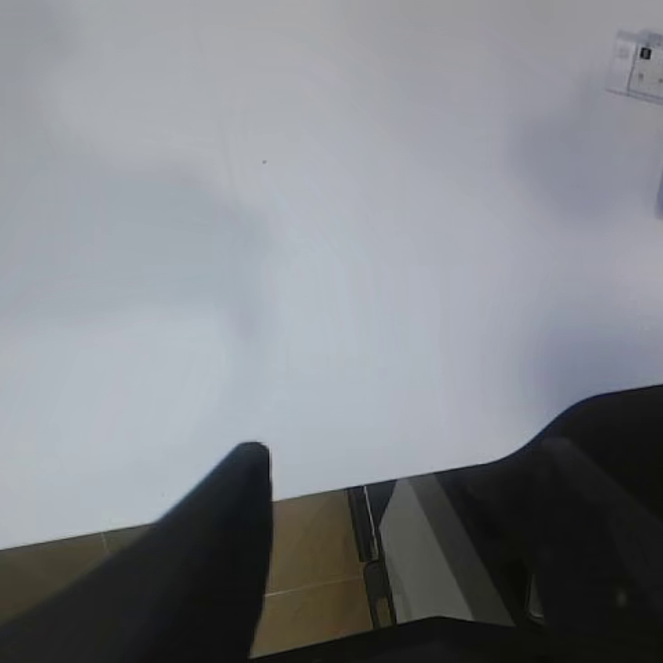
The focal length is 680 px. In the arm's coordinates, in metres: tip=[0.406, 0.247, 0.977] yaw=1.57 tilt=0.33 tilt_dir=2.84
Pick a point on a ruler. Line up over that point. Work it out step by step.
Ruler: pixel (652, 62)
Going straight down, the gripper lands at: (354, 350)
Offset right in the image: about 0.146 m
Offset up in the image: about 0.141 m
Image right, in the arm's axes = (cos(yaw), sin(yaw)) = (cos(1.57), sin(1.57)) = (0.001, 1.000)
Image up, in the arm's axes = (-sin(yaw), cos(yaw)) = (-1.000, 0.001)
Move = offset right * image right + offset up * image up = 0.146 * (0.001, 1.000) + 0.141 * (-1.000, 0.001) = (-0.141, 0.146) m
New position = tip + move = (0.406, 0.247) + (-0.141, 0.146) = (0.265, 0.393) m
Length of the move = sqrt((-0.141)^2 + 0.146^2) = 0.203 m
Lined up before the move (within 0.02 m)? 0.203 >= 0.02, so no
